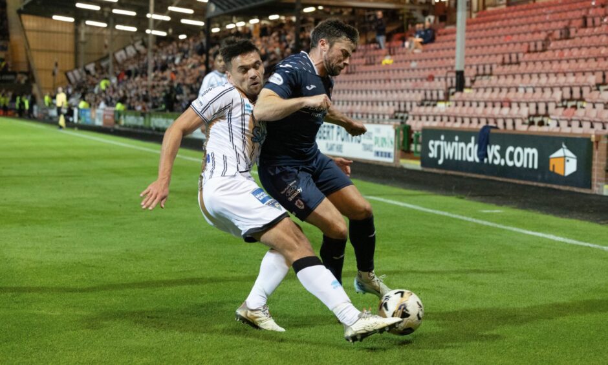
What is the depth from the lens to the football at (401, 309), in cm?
488.7
